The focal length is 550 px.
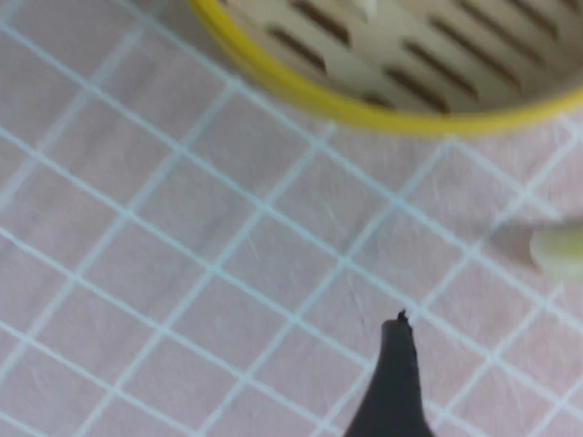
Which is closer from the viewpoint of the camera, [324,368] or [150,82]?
[150,82]

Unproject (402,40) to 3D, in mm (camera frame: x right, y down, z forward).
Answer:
(50, -80, 248)

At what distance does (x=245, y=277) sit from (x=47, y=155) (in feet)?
0.35

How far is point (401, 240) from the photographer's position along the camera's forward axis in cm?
26.9

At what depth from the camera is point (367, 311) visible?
27.5 centimetres

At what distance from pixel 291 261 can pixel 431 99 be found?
102 mm

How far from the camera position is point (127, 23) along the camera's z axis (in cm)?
25.3

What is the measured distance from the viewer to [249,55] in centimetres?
18.7

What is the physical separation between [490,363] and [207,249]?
0.16 meters

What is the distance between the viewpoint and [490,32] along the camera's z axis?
0.802 ft

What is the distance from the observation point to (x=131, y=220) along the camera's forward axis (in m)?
0.27

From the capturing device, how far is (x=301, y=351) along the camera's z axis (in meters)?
0.28

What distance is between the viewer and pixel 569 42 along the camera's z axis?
0.24 m

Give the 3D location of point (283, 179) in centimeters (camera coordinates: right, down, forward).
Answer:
(-0.4, -1.8, 26.3)

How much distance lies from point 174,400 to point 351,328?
9.6 cm

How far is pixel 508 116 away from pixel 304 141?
0.316 ft

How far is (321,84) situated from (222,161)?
0.06 metres

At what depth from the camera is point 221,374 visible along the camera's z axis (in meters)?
0.28

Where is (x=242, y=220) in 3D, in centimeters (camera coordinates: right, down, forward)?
(-2.3, 0.1, 26.6)
